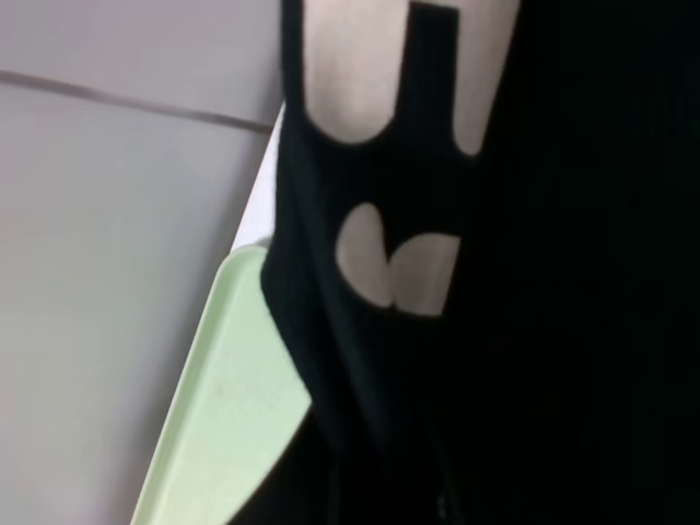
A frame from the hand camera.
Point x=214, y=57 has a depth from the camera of 0.34 m.
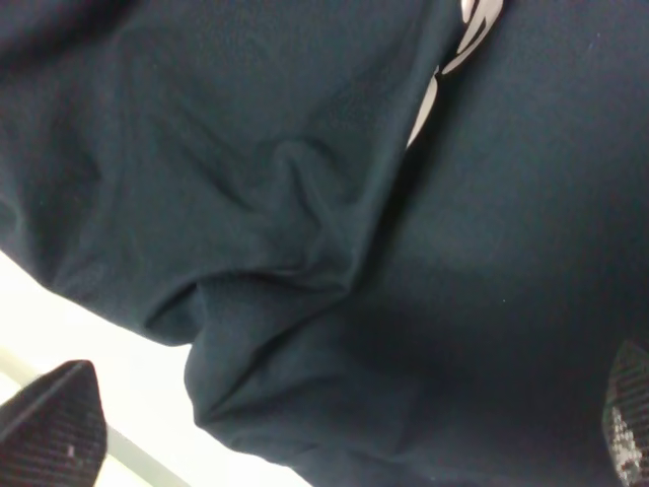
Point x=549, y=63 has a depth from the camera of 0.22 m.
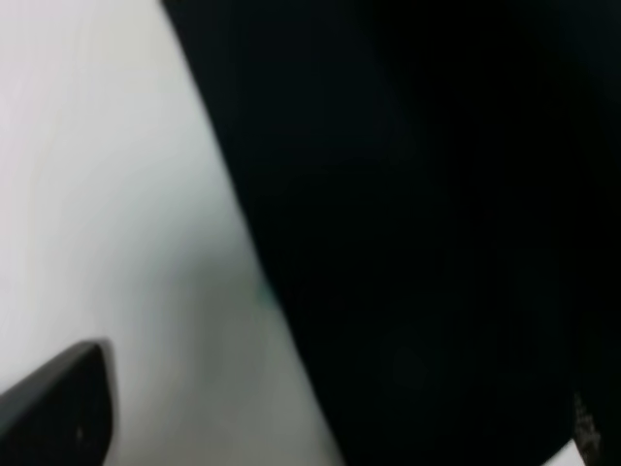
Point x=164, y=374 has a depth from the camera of 0.10 m.
